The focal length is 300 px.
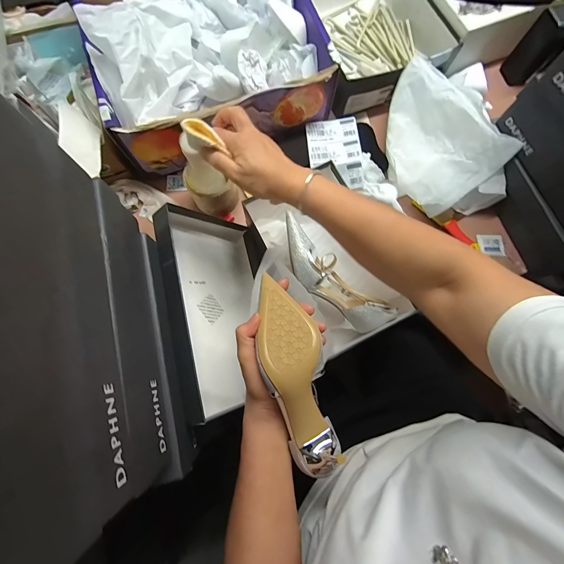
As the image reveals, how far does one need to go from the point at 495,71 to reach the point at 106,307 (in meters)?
0.90

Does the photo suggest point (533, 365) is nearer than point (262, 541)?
Yes

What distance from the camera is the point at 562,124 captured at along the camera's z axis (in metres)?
0.43

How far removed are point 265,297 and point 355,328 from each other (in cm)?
21.2

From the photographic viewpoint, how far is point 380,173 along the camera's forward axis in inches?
23.05

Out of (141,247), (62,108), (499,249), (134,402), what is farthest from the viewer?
(499,249)

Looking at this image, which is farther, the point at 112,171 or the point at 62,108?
the point at 112,171

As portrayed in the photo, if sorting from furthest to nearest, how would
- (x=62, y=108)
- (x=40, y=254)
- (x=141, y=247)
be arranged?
(x=62, y=108) → (x=141, y=247) → (x=40, y=254)

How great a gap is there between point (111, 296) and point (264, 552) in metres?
0.30

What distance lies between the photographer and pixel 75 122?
0.50 meters

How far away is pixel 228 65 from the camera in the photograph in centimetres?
52.7

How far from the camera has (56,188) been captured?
22.8 centimetres

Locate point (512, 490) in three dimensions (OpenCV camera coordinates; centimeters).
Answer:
(15.4, 13.8, 19.9)

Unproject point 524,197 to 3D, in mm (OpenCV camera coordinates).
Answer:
(426, -149, 526)

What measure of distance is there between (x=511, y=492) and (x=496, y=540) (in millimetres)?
31

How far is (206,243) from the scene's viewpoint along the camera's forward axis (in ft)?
1.67

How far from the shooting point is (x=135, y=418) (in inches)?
10.69

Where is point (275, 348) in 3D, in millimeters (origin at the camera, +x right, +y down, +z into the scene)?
(-7, 72, 324)

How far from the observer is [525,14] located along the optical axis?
1.916 ft

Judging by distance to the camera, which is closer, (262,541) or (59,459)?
(59,459)

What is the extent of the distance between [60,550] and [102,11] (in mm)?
633

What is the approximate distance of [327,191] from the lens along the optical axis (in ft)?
1.12

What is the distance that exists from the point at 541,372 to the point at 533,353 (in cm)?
1.3
